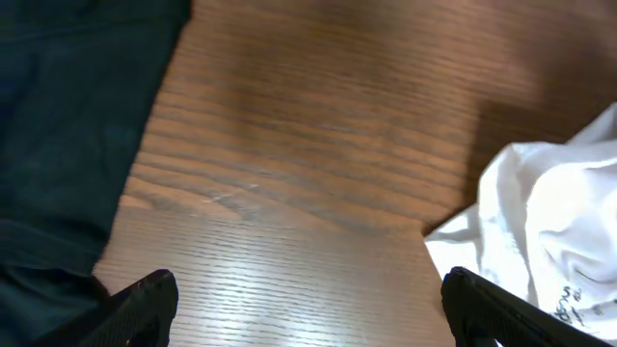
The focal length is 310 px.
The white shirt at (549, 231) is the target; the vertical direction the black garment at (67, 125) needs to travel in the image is down.
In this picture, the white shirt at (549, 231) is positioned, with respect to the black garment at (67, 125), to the right.
